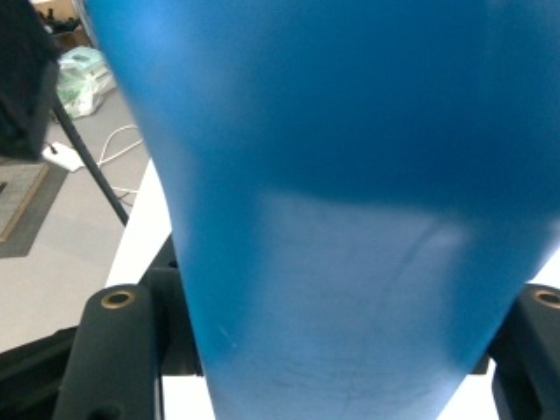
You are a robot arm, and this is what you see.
From the camera, how far is point (125, 338)? 0.062 m
Distance to point (70, 193) exceeds distance to point (42, 312) by how much? 0.373 m
Please verify whether the lens is less than 0.83 m from point (20, 184). No
Say the depth of point (69, 198). 1.413 m
